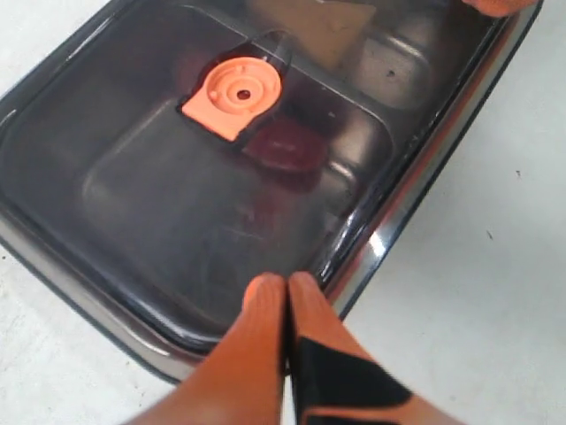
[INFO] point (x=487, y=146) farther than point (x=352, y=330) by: 1.4 in
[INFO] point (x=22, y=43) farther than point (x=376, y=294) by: 2.7 in
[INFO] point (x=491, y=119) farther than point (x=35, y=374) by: 1.7 in
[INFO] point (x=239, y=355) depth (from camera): 3.1 in
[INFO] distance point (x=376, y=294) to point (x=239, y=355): 5.4 in
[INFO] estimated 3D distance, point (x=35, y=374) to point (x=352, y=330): 5.6 in
